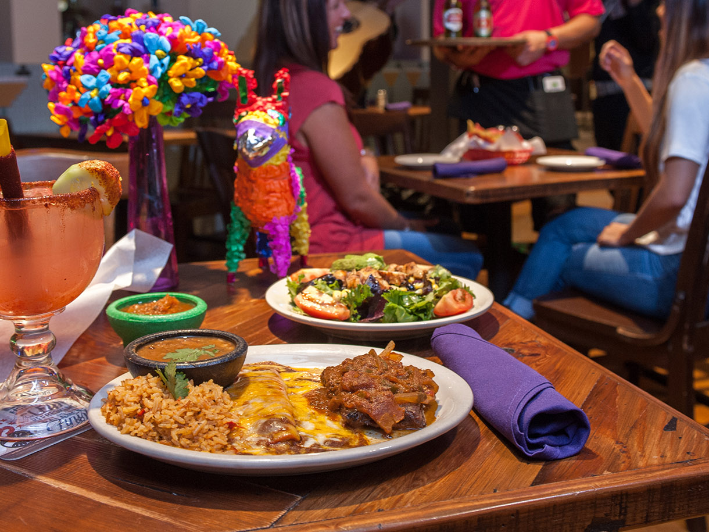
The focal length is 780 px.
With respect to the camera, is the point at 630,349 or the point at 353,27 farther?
the point at 353,27

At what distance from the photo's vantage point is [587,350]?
263 cm

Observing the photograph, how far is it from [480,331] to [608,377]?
23 centimetres

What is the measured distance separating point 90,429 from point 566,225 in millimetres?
2052

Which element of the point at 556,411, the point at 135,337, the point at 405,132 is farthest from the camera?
the point at 405,132

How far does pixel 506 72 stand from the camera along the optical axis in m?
3.50

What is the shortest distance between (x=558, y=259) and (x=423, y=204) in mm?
1383

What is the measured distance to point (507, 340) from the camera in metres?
1.06

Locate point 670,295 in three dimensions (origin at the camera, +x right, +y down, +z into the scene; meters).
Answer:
(0.84, 0.08, 2.09)

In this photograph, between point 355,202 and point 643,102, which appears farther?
point 643,102

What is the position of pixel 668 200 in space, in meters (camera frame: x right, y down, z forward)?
(0.86, -0.18, 2.13)

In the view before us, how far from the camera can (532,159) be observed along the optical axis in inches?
121

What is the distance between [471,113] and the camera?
3.67 metres

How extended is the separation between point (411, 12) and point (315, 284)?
5.62m

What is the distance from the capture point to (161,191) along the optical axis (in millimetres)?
1290

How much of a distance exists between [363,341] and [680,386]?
1209 millimetres

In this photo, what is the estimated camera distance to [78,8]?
4552mm

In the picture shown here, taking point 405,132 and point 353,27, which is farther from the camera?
point 353,27

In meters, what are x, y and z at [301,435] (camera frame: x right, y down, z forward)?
(-0.05, 0.16, 0.72)

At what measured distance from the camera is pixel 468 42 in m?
3.00

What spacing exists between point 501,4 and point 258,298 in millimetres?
2777

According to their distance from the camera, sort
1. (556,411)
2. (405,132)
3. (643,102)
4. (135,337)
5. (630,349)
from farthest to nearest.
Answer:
1. (405,132)
2. (643,102)
3. (630,349)
4. (135,337)
5. (556,411)

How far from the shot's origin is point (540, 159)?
284cm
